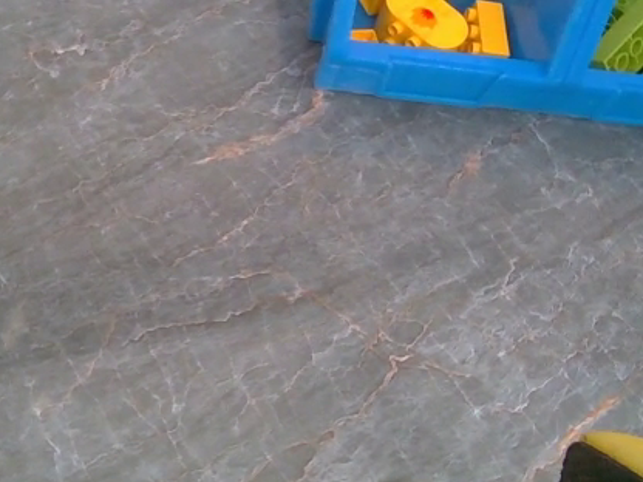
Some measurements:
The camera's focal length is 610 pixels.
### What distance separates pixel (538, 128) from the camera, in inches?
I'd say 17.7 inches.

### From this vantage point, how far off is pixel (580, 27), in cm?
It's roughly 37.5 centimeters from the lens.

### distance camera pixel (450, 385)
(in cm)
I'd say 35.4 centimeters.

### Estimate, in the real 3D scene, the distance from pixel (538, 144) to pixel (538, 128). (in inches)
It comes to 0.5 inches.

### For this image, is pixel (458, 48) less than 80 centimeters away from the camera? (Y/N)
Y

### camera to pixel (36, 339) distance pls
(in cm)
30.8 centimeters.

